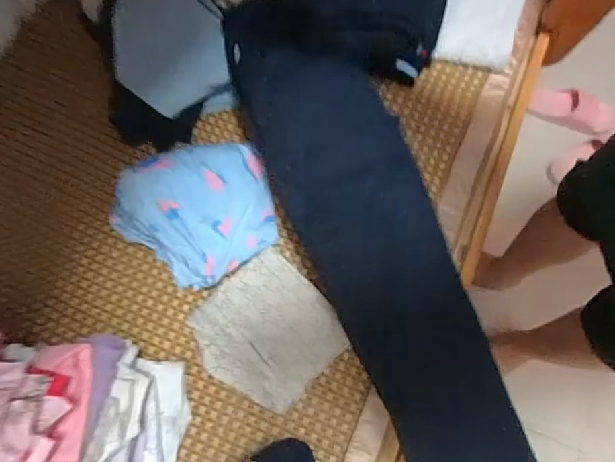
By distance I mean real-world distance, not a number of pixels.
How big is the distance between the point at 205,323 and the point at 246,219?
0.17 meters

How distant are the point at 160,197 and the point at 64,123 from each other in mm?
271

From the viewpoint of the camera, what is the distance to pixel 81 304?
0.66 meters

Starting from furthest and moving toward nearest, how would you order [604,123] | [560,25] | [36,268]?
[604,123] > [560,25] > [36,268]

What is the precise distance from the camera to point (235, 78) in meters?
0.69

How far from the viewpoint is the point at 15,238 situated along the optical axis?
0.69 m

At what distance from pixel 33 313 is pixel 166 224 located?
0.25 metres

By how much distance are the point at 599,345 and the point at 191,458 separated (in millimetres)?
586

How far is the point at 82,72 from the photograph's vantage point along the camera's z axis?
0.77 m

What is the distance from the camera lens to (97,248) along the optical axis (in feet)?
2.23

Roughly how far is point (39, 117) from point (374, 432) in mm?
754

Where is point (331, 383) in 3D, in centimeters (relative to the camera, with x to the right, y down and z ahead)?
(3.5, 22.2, 62.1)

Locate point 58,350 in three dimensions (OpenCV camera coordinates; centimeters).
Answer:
(-28.9, 13.8, 49.5)

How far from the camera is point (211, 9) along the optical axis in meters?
0.72

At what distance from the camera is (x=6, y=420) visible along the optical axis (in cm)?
41.3

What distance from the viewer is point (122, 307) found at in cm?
65.2

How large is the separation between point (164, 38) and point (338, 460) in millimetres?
699

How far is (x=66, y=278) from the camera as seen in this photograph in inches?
26.28

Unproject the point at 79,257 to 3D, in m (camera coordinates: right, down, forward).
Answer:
(-0.360, 0.042, 0.673)

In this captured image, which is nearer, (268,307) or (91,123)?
(268,307)

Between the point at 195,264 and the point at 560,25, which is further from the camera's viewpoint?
the point at 560,25

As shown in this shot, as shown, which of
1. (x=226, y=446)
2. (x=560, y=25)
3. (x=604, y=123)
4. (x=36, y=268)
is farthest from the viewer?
(x=604, y=123)

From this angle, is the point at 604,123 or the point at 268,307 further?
the point at 604,123
